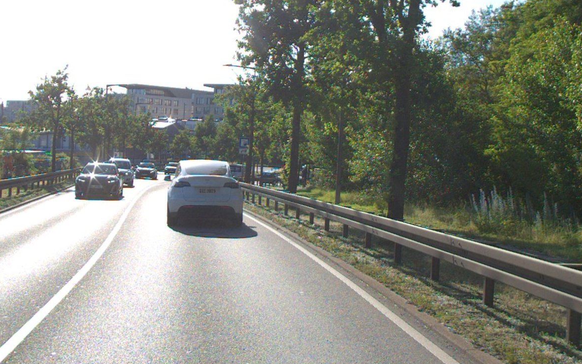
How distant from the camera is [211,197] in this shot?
62.5ft

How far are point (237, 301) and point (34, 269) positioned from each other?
3.82m

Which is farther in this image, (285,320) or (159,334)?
(285,320)

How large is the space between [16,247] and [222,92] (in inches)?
974

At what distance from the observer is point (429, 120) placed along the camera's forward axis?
1228 inches

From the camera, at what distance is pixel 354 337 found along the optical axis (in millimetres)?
7281

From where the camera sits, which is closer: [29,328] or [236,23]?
[29,328]

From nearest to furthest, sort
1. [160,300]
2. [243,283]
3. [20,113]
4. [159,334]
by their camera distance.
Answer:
1. [159,334]
2. [160,300]
3. [243,283]
4. [20,113]

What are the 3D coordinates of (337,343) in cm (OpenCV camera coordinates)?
(40, 133, 703)

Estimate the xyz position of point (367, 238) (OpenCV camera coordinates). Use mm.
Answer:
(1535, 1078, 16312)

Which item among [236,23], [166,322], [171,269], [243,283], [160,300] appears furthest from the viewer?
[236,23]

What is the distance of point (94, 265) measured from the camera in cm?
1199

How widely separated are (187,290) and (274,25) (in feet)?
56.3

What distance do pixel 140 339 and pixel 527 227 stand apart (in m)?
15.1

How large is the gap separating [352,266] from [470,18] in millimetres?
61852

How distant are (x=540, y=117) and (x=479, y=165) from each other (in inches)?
212

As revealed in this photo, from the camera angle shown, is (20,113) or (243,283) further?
(20,113)

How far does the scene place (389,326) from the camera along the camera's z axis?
7.81 m

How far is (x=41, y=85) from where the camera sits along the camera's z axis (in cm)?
4768

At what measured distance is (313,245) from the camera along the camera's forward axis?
50.2 ft

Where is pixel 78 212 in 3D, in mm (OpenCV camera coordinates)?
(-6411, 883, 23935)

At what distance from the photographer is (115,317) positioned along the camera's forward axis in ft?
26.5

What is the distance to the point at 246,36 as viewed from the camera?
2681 centimetres
